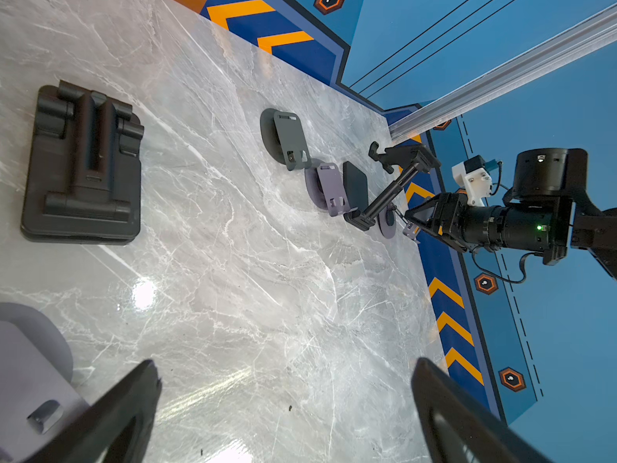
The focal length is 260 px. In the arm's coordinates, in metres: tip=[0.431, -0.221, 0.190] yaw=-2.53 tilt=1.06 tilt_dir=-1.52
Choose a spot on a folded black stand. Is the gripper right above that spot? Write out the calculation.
Folded black stand: at (82, 168)
Spot straight below the gripper: (142, 350)
Gap right in the picture ≈ -0.069 m
Gap up in the picture ≈ 0.113 m
Picture right, in the arm's axes = (cos(yaw), sin(yaw)) = (cos(-2.53), sin(-2.53)) = (-0.819, -0.574)
Picture up, in the arm's axes = (-sin(yaw), cos(yaw)) = (0.574, -0.819)
Move = gap right · picture right + gap up · picture up = -0.069 · (-0.819, -0.574) + 0.113 · (0.574, -0.819) = (0.121, -0.053) m
Goal = tip + move = (0.431, -0.221) + (0.121, -0.053) = (0.552, -0.274) m
Distance to move = √(0.121² + (-0.053)²) = 0.132 m
Lined up (within 0.02 m)? 0.132 ≥ 0.02, so no
